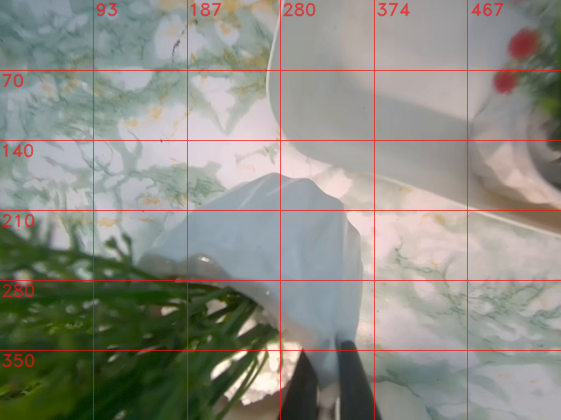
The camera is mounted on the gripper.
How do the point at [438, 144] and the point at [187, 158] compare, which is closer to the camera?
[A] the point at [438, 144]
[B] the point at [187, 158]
A
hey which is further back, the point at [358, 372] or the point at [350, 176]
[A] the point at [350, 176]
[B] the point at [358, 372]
A
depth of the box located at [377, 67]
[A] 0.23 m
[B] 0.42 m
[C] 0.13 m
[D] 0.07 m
A
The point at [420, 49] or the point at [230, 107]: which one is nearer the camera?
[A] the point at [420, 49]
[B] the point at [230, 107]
A
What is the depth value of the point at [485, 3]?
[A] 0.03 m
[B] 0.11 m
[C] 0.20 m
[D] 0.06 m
C
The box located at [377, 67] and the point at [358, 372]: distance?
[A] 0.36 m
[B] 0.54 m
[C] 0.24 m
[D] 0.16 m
C
